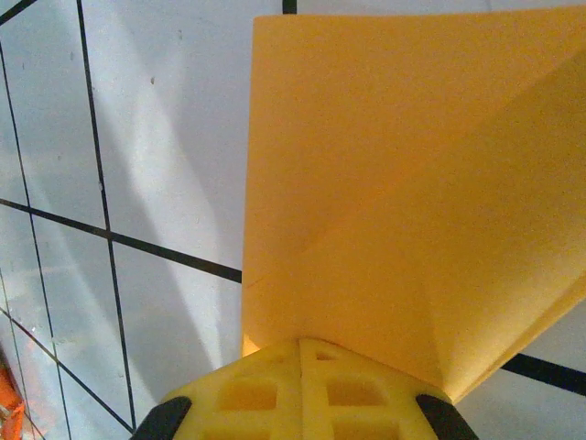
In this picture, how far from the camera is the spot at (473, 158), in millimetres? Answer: 62 millimetres
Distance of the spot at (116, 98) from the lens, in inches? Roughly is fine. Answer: 5 inches
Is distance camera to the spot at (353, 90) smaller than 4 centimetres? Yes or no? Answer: no
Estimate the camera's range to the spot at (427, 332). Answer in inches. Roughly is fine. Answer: 3 inches
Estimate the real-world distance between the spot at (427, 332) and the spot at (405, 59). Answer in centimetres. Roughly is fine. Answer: 5 centimetres
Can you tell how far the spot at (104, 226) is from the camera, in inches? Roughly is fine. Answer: 6 inches
